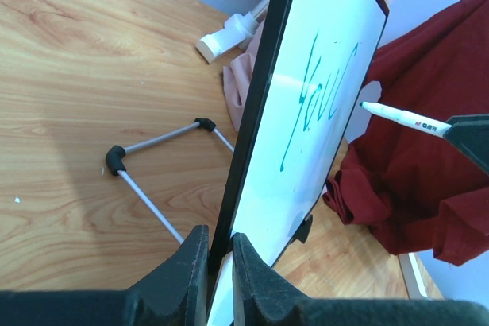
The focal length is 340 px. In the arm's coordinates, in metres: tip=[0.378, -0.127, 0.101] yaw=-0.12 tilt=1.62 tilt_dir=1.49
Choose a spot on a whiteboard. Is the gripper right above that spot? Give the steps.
Whiteboard: at (324, 36)
Going straight down, the gripper lands at: (220, 237)
Gap right in the image: about -0.007 m, after correcting for the viewing angle (in raw pixels, the point is right of the landing spot)
Gap up in the image: about 0.063 m
Image right, in the arm's axes = (cos(yaw), sin(yaw)) = (cos(-0.12), sin(-0.12)) = (0.993, -0.120)
Image up, in the arm's axes = (-sin(yaw), cos(yaw)) = (0.120, 0.993)
Move = gap right * image right + gap up * image up = -0.007 * (0.993, -0.120) + 0.063 * (0.120, 0.993) = (0.001, 0.063) m
Target = tip + move = (0.378, -0.127) + (0.001, 0.063) = (0.379, -0.064) m
Distance to move = sqrt(0.001^2 + 0.063^2) = 0.063 m
Lined up (within 0.02 m)? 0.063 >= 0.02, so no
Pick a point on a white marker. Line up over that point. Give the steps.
White marker: at (406, 118)
Going straight down, the gripper lands at: (220, 237)
Gap right in the image: about 0.115 m
Gap up in the image: about 0.125 m
Image right, in the arm's axes = (cos(yaw), sin(yaw)) = (cos(-0.12), sin(-0.12)) = (0.993, -0.120)
Image up, in the arm's axes = (-sin(yaw), cos(yaw)) = (0.120, 0.993)
Move = gap right * image right + gap up * image up = 0.115 * (0.993, -0.120) + 0.125 * (0.120, 0.993) = (0.129, 0.110) m
Target = tip + move = (0.378, -0.127) + (0.129, 0.110) = (0.507, -0.017) m
Distance to move = sqrt(0.129^2 + 0.110^2) = 0.170 m
Already lined up (within 0.02 m)? 0.170 >= 0.02, so no
